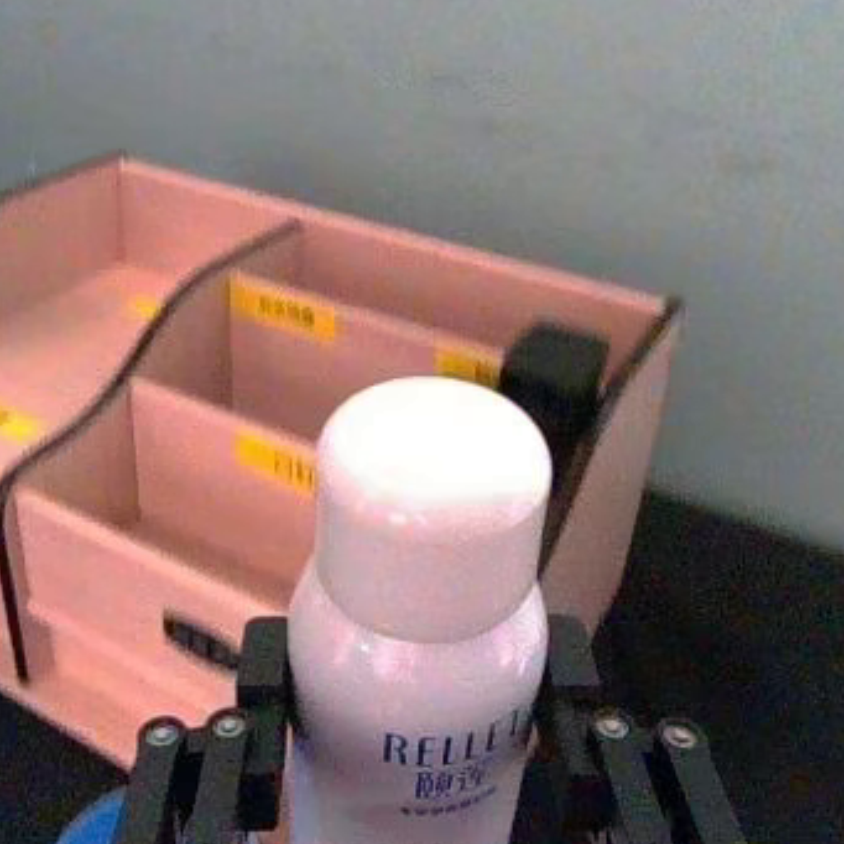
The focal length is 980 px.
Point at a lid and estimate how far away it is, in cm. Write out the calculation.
Pixel: (431, 464)
Edges: (429, 640), (436, 377)
Size in the image = √((436 - 429)² + (640 - 377)²) = 263 px
Physical size ≈ 3.7 cm
Depth = focal length · physical size / size in the image = 980 · 3.7 / 263 = 13.8 cm
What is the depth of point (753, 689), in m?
0.370
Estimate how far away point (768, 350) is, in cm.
44.3
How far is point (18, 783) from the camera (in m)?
0.323
